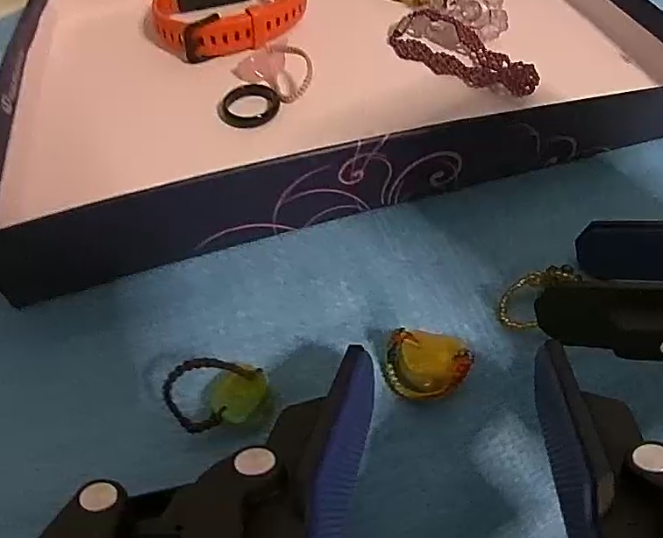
3D dist the point at x=430, y=526 to the point at x=639, y=344 ... 6 cm.
range to the point at x=430, y=526 ... 11 cm.
distance from the point at x=274, y=23 to the point at x=575, y=61 ... 14 cm.
the point at x=480, y=2 / the point at x=508, y=518 distance ... 21 cm.
farther from viewpoint the point at x=480, y=2 vs the point at x=639, y=344 ... The point at x=480, y=2.
